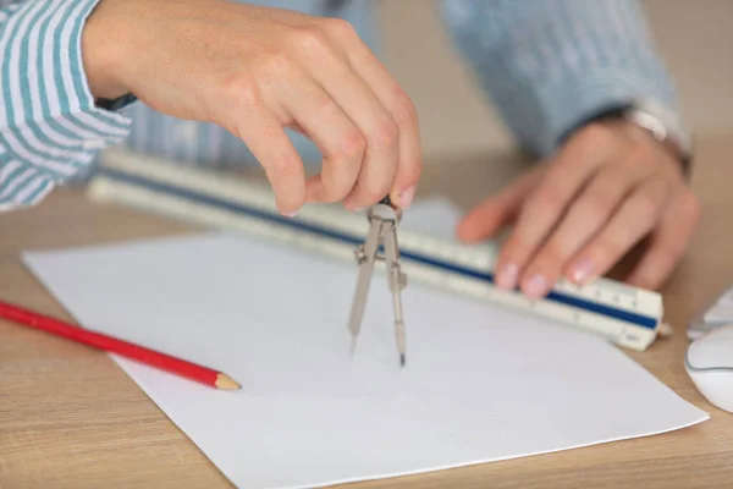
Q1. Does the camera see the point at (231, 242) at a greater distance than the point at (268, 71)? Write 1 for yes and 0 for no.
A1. 1

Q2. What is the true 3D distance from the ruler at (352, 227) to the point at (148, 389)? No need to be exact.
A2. 0.19m

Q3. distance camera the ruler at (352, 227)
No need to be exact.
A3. 0.77m

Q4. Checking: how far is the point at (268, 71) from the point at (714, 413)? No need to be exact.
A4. 0.25m

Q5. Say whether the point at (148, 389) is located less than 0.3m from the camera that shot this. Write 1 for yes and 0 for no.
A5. 0

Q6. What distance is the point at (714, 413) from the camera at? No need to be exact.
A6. 0.62m

